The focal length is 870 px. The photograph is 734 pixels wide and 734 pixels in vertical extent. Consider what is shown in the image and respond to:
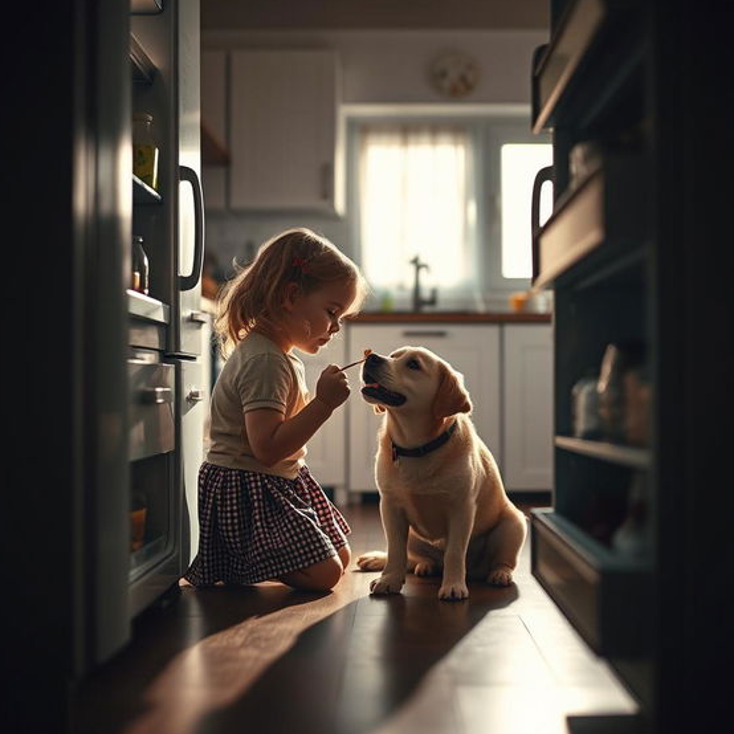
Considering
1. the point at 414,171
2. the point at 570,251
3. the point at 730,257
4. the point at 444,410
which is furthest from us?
the point at 414,171

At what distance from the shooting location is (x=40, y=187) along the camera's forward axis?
3.95 feet

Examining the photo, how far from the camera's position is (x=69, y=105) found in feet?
3.97

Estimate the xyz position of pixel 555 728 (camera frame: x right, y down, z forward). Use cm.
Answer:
(28, 53, 128)

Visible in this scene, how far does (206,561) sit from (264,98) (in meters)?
3.18

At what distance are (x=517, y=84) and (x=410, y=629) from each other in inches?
157

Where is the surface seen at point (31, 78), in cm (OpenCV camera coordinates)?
(-46, -40, 121)

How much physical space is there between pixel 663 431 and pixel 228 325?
1658mm

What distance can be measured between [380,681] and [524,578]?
1.06 m

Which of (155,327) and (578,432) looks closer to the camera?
(578,432)

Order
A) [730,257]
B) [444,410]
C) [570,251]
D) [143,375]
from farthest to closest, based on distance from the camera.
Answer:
[444,410]
[143,375]
[570,251]
[730,257]

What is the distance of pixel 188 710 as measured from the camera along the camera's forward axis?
4.42 ft

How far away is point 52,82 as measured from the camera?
1.21 metres

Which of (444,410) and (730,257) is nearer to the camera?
(730,257)

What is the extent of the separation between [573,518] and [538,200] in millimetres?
699

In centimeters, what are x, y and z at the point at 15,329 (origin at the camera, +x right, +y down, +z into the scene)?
(-48, -5, 120)

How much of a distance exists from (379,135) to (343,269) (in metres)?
3.03

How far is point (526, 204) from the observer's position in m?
5.33

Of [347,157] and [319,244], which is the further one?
[347,157]

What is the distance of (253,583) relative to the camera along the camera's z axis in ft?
7.58

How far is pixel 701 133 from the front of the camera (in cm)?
106

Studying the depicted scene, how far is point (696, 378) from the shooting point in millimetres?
1057

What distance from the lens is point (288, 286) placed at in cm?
243
